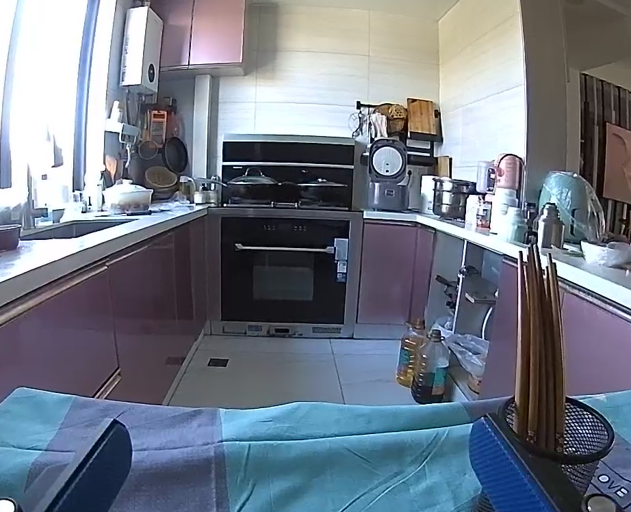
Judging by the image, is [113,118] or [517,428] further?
[113,118]

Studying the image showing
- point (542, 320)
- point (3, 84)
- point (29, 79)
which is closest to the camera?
point (542, 320)

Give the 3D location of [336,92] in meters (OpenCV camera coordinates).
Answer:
(0.155, -1.174, 2.868)

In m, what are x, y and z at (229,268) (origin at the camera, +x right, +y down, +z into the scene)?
(-0.503, 0.072, 2.451)

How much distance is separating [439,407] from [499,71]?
82.90 inches

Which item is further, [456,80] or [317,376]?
[456,80]

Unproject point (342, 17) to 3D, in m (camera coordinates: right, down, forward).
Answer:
(0.212, -1.767, 2.755)

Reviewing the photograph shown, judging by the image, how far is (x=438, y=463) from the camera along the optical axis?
1.087 ft

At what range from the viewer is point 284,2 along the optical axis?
262.6cm

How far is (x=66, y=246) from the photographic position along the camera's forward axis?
90.6cm

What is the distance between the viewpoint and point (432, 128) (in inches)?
113.49

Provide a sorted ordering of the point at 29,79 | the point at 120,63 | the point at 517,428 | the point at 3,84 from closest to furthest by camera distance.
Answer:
1. the point at 517,428
2. the point at 3,84
3. the point at 29,79
4. the point at 120,63

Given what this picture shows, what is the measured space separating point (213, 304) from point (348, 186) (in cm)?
112.5

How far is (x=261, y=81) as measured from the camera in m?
2.806

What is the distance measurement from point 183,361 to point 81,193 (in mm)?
1067

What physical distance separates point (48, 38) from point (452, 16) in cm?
249.4

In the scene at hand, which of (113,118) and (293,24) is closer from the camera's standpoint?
(113,118)

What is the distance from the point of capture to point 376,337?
2600 mm

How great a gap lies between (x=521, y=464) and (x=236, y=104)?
3020 millimetres

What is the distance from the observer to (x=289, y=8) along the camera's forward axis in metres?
2.706

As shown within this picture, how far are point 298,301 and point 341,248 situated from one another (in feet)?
1.341

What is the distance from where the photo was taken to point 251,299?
2503mm

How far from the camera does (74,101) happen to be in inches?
77.27
